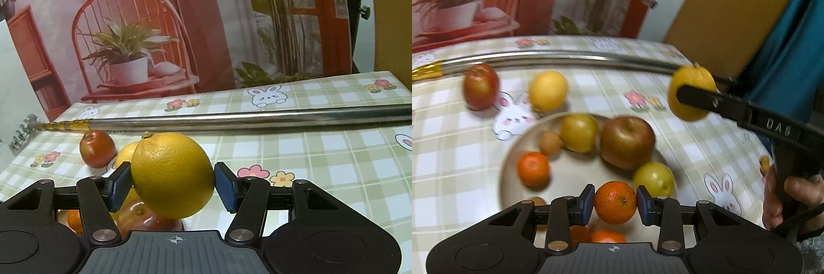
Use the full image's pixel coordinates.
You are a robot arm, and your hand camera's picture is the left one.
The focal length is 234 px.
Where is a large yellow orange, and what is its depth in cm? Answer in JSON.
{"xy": [173, 175], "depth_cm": 11.1}
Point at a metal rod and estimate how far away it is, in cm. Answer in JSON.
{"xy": [246, 119], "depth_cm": 34.7}
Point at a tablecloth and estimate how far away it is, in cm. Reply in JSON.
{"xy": [324, 169], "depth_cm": 23.9}
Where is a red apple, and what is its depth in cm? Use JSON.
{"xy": [98, 149], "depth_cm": 36.4}
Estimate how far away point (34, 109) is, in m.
1.24
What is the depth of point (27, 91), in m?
1.23
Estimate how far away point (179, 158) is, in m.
0.11
